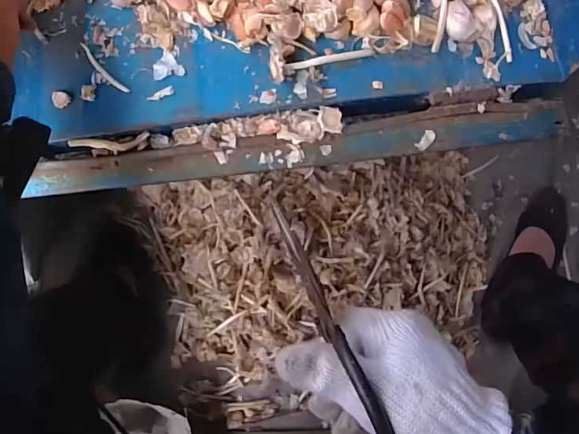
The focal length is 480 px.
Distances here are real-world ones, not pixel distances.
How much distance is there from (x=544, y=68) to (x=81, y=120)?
1.388ft

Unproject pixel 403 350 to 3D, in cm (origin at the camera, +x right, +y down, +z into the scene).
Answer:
(6.6, 7.3, 25.5)

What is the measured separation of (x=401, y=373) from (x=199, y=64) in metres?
0.288

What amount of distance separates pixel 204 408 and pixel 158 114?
1.777 feet

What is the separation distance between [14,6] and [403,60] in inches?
12.68

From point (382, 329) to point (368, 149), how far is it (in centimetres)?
16.4

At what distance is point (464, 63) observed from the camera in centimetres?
37.5

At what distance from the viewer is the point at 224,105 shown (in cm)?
37.9

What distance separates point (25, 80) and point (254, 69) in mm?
223

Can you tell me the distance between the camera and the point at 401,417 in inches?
9.15

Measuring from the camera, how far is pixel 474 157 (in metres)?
0.757

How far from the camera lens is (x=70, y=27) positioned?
395 mm

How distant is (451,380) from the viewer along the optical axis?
240 mm

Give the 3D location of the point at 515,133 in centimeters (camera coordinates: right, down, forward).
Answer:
(20.4, -6.5, 38.5)

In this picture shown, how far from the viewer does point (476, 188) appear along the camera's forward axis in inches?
29.28

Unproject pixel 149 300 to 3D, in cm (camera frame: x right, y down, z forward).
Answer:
(-21.6, 13.4, 72.9)

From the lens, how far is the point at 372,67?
0.376 metres

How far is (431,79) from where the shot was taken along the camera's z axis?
0.374m
